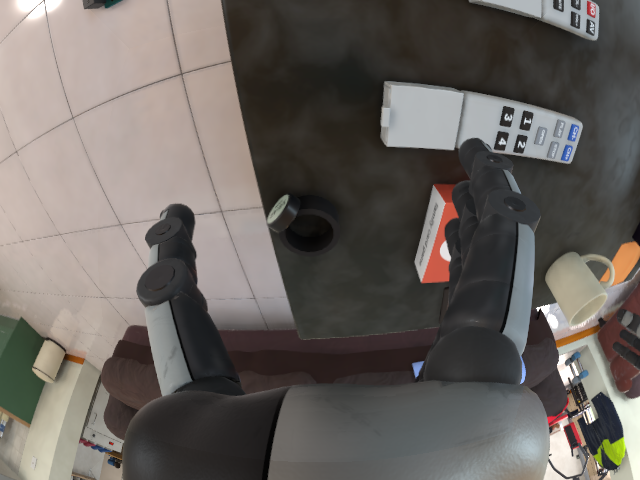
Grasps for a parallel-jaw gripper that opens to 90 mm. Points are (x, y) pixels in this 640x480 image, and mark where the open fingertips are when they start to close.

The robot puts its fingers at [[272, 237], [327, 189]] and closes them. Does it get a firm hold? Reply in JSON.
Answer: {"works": true}

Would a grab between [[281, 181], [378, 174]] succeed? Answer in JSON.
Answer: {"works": false, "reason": "slips"}

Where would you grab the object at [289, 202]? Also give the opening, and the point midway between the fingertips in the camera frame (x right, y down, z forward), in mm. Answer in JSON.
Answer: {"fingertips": [[260, 219], [349, 224]], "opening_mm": 90, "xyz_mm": [-15, -18, 284]}

